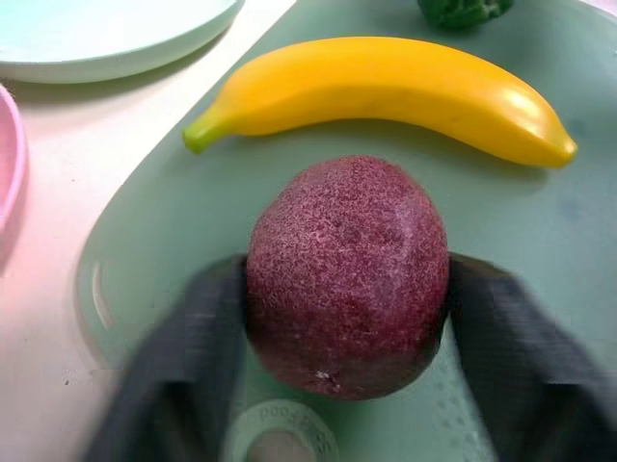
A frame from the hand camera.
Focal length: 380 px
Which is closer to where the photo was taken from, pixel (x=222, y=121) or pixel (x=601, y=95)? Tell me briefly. Measured from the camera, the closer of pixel (x=222, y=121) and pixel (x=601, y=95) is pixel (x=222, y=121).
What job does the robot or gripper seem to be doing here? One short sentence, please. It seems to be picking up or putting down a maroon fruit-like item on a green board.
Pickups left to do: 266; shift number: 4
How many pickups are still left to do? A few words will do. 266 pickups
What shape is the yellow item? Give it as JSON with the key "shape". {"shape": "long and curved"}
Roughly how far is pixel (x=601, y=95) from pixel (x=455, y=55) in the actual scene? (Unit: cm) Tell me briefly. The 3D distance between pixel (x=601, y=95) and pixel (x=455, y=55) comes to 9.6 cm.
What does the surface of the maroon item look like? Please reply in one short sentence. It is covered in fine, pale speckles.
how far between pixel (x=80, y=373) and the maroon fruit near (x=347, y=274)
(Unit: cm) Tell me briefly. distance from pixel (x=80, y=373) to the maroon fruit near (x=347, y=274) is roughly 10.1 cm
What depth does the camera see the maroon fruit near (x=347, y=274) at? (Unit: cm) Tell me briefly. The z-distance from the camera to the maroon fruit near (x=347, y=274) is 8.2 cm.
